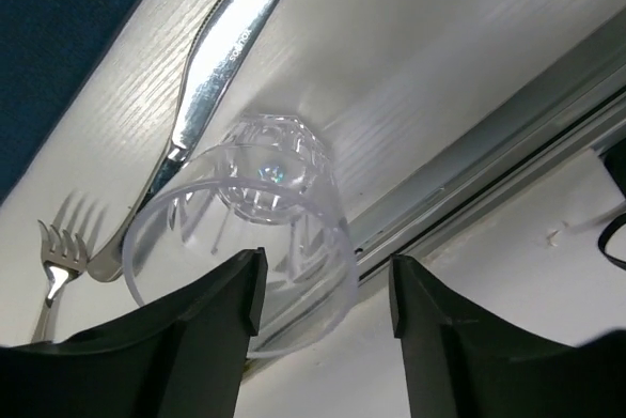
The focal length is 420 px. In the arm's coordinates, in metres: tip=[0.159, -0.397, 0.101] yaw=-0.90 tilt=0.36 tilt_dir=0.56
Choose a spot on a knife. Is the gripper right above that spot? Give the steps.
Knife: at (231, 28)
Spot straight below the gripper: (325, 165)
Gap right in the image ≈ -0.041 m
Gap up in the image ≈ 0.067 m
Image right, in the arm's axes = (cos(yaw), sin(yaw)) = (cos(-0.90), sin(-0.90)) = (0.622, -0.783)
Image up, in the arm's axes = (-sin(yaw), cos(yaw)) = (0.783, 0.622)
Move = gap right · image right + gap up · image up = -0.041 · (0.622, -0.783) + 0.067 · (0.783, 0.622) = (0.027, 0.074) m
Goal = tip + move = (0.159, -0.397) + (0.027, 0.074) = (0.186, -0.323) m
Length of the move = √(0.027² + 0.074²) = 0.079 m
Lined up (within 0.02 m)? 0.079 ≥ 0.02, so no
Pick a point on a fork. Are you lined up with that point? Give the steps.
Fork: at (62, 250)
Spot straight below the gripper: (325, 165)
Gap right in the image ≈ -0.160 m
Gap up in the image ≈ -0.057 m
Image right, in the arm's axes = (cos(yaw), sin(yaw)) = (cos(-0.90), sin(-0.90)) = (0.622, -0.783)
Image up, in the arm's axes = (-sin(yaw), cos(yaw)) = (0.783, 0.622)
Move = gap right · image right + gap up · image up = -0.160 · (0.622, -0.783) + (-0.057) · (0.783, 0.622) = (-0.144, 0.090) m
Goal = tip + move = (0.159, -0.397) + (-0.144, 0.090) = (0.015, -0.307) m
Length of the move = √((-0.144)² + 0.090²) = 0.170 m
Lined up (within 0.02 m)? 0.170 ≥ 0.02, so no
